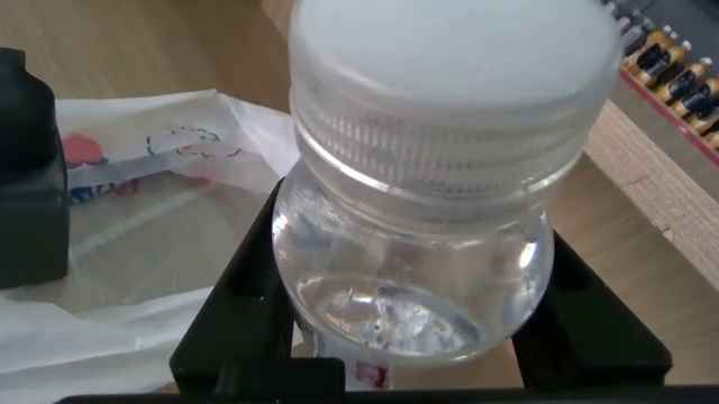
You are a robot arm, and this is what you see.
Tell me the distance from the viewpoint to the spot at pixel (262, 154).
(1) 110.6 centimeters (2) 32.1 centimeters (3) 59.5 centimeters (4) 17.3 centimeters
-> (2) 32.1 centimeters
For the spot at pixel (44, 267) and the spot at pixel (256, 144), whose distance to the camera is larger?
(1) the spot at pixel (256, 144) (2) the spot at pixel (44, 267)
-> (1) the spot at pixel (256, 144)
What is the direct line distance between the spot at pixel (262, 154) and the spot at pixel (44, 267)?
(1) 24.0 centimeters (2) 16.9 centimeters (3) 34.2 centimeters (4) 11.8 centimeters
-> (2) 16.9 centimeters
